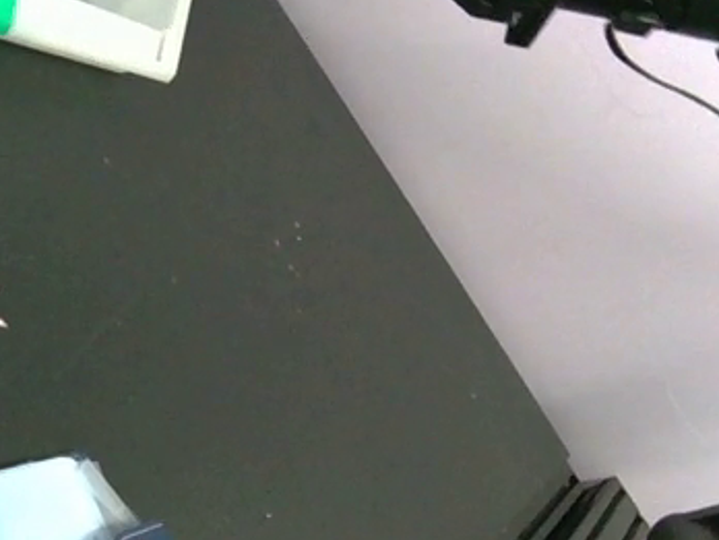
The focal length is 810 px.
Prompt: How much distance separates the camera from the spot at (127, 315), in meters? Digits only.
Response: 0.407

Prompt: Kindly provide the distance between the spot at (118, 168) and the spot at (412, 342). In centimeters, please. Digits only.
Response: 26.4

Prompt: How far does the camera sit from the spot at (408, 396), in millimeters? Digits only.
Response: 577

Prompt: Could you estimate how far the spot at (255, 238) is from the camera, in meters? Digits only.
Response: 0.544

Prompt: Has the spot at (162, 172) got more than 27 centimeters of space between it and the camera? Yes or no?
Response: yes

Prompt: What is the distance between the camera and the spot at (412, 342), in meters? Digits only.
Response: 0.630

